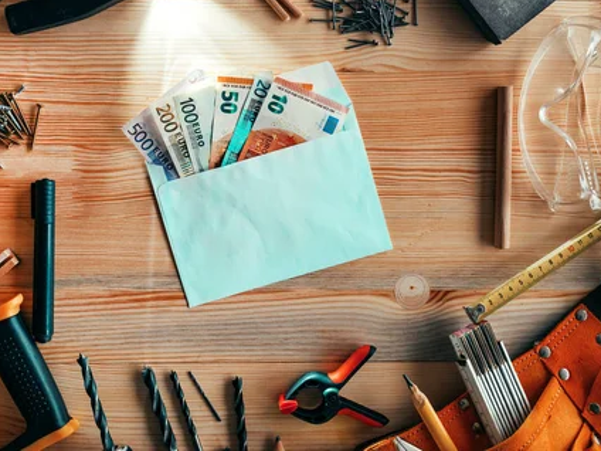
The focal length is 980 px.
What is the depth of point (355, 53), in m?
0.751
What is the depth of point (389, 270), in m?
0.750
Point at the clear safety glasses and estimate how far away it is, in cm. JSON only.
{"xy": [567, 112], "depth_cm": 76.5}
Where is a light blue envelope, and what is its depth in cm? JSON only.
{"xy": [275, 210], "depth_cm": 74.3}
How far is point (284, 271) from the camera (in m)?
0.742
